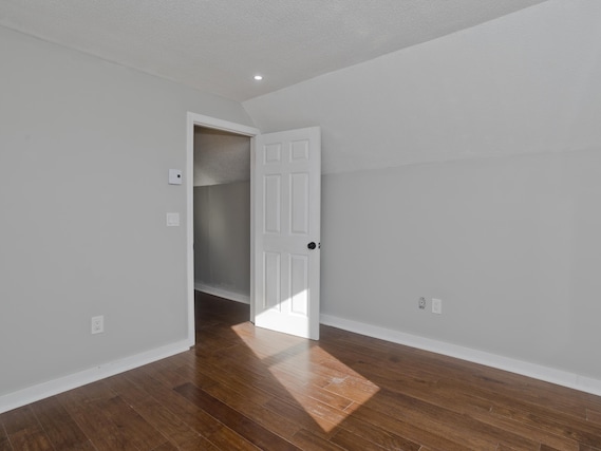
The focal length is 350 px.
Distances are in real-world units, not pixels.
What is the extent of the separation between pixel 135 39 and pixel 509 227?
117 inches

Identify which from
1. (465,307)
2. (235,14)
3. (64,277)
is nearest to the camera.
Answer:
(235,14)

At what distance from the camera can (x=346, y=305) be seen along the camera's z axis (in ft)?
11.9

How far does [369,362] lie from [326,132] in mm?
2087

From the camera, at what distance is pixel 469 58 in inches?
88.4

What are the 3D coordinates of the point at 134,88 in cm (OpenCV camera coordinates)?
(-129, -107, 273)

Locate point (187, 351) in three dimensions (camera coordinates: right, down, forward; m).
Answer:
(-0.98, 1.09, 3.03)

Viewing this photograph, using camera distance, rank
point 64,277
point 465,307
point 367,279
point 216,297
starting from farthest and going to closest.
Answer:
1. point 216,297
2. point 367,279
3. point 465,307
4. point 64,277

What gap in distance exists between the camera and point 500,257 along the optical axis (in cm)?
271

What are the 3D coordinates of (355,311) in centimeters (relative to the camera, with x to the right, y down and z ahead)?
(56, 88, 356)

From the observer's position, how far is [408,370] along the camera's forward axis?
2672 millimetres

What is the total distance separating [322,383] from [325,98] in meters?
2.28

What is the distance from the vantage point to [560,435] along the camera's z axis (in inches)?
74.0

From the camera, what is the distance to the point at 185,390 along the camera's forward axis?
237 centimetres

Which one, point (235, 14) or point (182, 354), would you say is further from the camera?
point (182, 354)

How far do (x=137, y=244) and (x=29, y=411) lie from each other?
4.01 feet

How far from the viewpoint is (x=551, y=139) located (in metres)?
2.43

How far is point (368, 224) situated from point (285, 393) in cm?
177

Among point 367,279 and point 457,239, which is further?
point 367,279

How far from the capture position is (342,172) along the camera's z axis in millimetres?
3604

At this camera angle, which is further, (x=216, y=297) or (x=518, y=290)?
(x=216, y=297)

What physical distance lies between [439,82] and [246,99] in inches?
70.8

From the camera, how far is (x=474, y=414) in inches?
81.8
